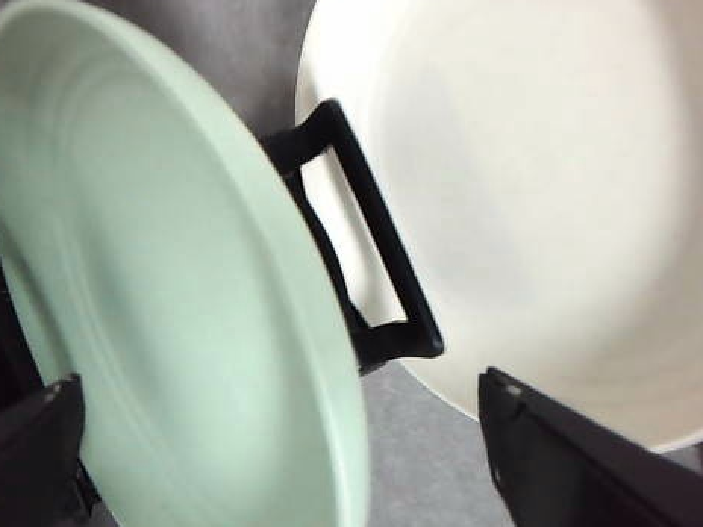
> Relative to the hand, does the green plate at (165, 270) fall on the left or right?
left
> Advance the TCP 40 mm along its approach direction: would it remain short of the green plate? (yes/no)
yes
